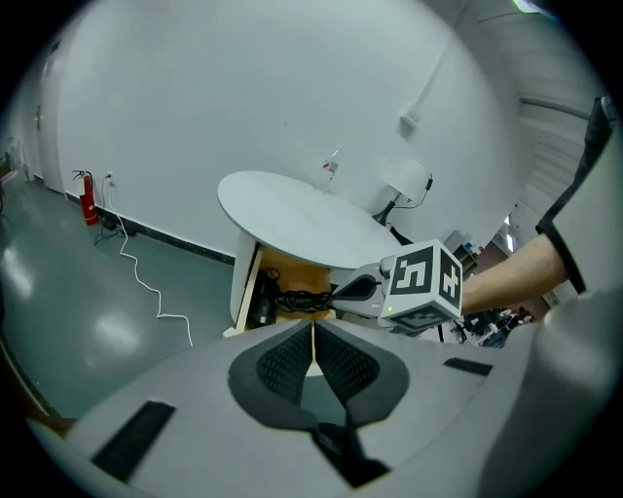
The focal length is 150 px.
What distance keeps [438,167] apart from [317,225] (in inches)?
37.60

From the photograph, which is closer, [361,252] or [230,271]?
[361,252]

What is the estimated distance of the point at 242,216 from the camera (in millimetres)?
276

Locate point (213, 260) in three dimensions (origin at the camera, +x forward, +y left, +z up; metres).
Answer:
(1.003, 0.729, -0.101)

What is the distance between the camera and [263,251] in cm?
43.8

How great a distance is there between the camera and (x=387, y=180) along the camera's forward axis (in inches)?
26.42

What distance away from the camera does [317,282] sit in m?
0.490

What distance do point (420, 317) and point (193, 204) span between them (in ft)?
3.564

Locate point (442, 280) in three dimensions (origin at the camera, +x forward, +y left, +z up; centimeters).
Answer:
(11.0, -12.6, -3.2)

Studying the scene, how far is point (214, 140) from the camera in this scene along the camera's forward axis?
0.559 m

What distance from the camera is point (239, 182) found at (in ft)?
1.297

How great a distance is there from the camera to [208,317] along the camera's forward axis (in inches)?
28.00

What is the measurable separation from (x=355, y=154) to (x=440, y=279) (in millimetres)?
756

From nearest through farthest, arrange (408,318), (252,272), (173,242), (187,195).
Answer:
1. (408,318)
2. (252,272)
3. (187,195)
4. (173,242)

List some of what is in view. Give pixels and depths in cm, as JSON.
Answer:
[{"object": "drawer", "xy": [293, 268], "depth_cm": 50.5}, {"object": "dryer", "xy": [263, 301], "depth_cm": 34.1}]

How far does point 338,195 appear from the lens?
0.792 metres

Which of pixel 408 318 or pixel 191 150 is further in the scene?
pixel 191 150

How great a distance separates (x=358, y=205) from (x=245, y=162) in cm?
66.7
